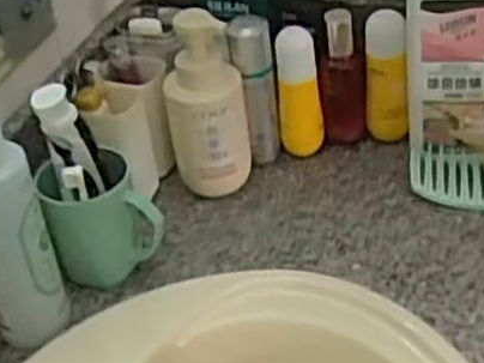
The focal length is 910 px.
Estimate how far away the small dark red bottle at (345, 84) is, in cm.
97.2
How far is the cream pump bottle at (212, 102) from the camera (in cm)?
91.9
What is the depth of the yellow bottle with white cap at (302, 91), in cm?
96.8
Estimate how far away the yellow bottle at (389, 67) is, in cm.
97.3
